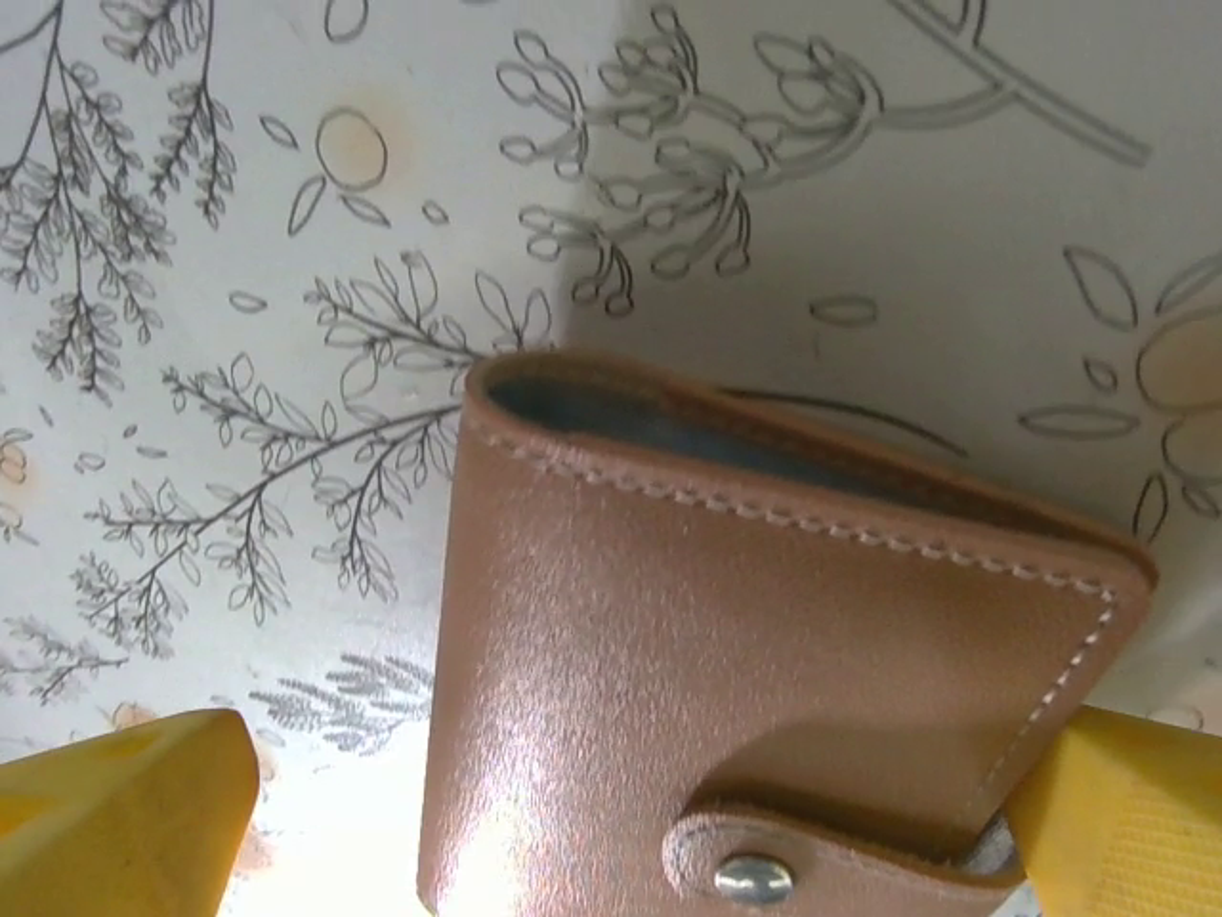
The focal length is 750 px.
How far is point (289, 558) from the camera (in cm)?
12.3
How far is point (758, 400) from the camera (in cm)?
8.8
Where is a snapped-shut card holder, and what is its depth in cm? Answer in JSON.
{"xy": [760, 658], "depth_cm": 7.8}
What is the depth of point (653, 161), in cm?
7.8
